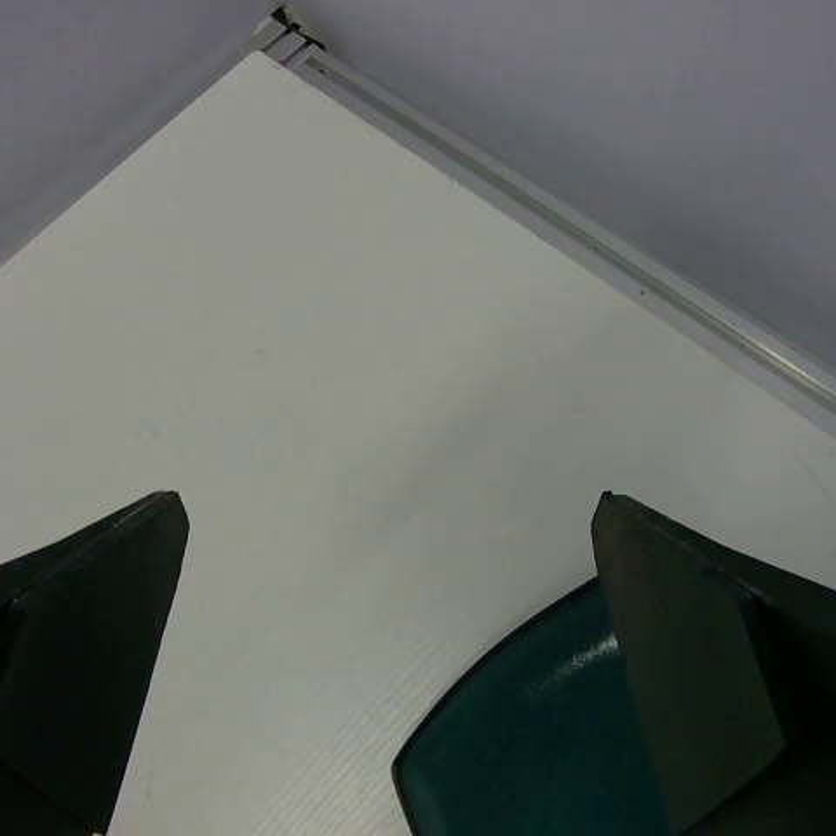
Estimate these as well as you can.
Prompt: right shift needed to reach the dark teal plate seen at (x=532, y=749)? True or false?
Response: True

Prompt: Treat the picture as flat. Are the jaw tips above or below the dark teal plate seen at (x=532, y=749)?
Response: Above

